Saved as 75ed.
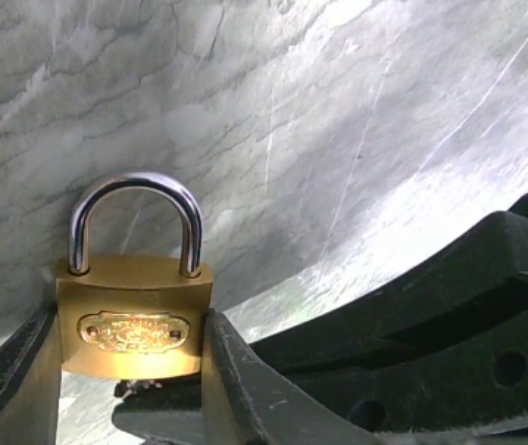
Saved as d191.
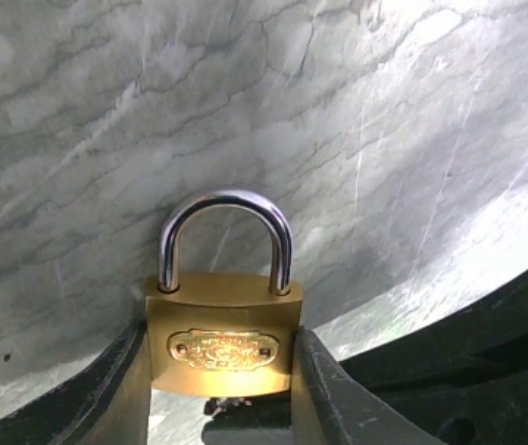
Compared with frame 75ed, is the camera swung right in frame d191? no
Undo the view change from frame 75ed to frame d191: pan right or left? right
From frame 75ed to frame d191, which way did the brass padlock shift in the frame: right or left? right
